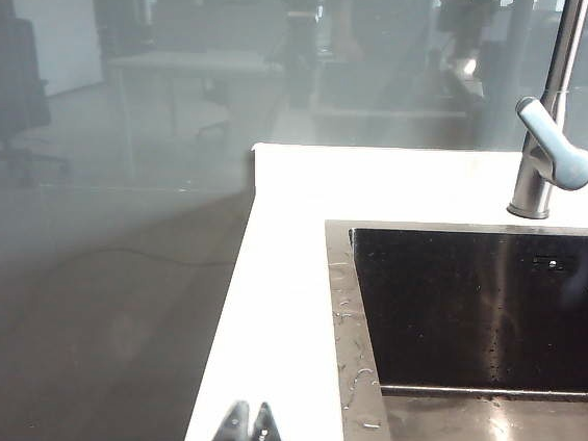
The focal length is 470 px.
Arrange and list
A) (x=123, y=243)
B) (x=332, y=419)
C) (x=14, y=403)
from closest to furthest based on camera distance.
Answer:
1. (x=332, y=419)
2. (x=123, y=243)
3. (x=14, y=403)

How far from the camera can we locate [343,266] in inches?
16.39

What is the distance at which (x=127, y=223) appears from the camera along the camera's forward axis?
66.7 cm

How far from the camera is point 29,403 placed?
79.0 centimetres

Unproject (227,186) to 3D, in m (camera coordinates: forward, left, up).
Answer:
(0.645, 0.091, 0.046)

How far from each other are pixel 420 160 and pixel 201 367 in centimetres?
46.6

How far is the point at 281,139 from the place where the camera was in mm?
622

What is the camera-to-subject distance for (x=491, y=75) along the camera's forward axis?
23.11 inches

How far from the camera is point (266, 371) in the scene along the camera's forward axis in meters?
0.283

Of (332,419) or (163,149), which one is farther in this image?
(163,149)

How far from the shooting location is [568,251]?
1.640 feet

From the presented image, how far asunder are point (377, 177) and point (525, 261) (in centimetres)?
20.4

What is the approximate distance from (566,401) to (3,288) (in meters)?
0.781

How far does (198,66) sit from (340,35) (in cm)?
17.8

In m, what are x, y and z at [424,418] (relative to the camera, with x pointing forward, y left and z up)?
(0.534, -0.148, -0.226)

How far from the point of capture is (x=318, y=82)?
0.594 meters

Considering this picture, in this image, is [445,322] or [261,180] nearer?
[445,322]

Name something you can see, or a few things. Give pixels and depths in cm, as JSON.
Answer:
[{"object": "faucet", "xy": [550, 134], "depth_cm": 46.0}]
